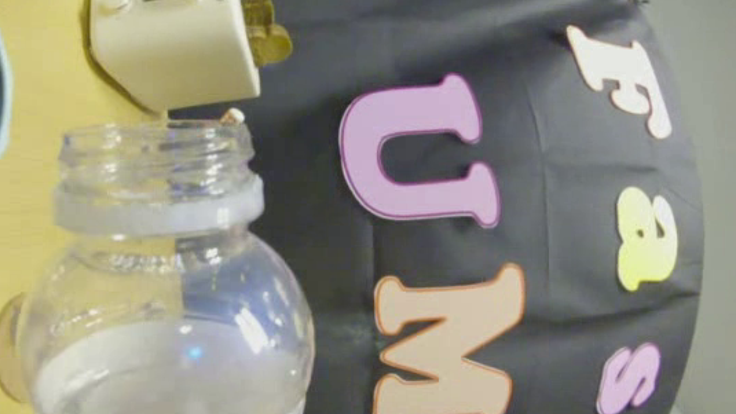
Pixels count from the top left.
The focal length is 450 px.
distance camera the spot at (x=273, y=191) About 0.819 metres.
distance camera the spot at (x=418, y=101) About 0.889 metres.
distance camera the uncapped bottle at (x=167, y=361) About 0.072 metres.
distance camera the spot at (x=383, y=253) About 0.830 metres.
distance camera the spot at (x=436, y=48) About 0.915 metres.
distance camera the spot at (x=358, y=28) About 0.898 metres.
